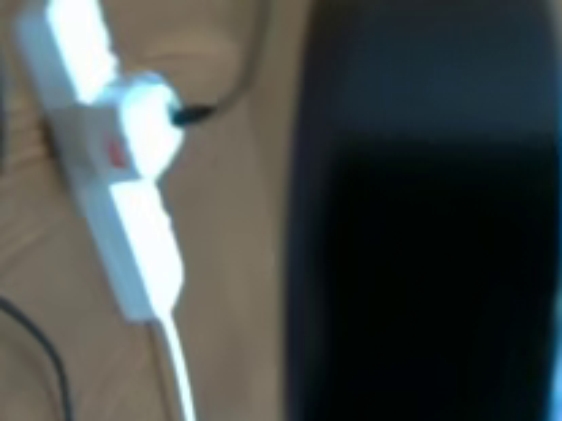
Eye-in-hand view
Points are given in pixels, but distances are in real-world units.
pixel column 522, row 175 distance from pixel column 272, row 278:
85.2 centimetres
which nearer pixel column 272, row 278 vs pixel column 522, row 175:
pixel column 522, row 175
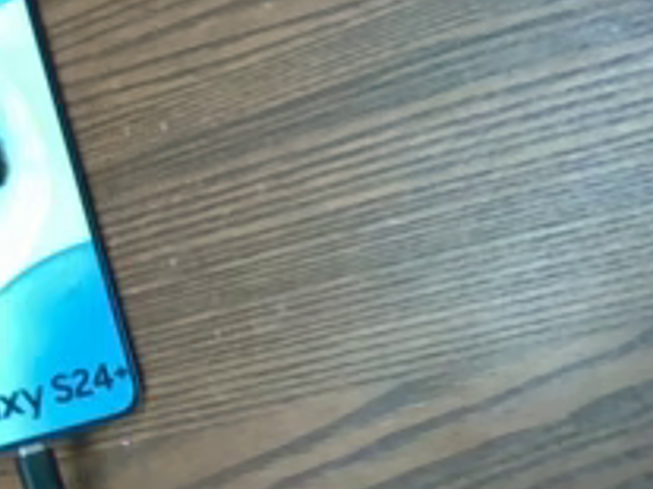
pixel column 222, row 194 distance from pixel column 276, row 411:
7.0 centimetres
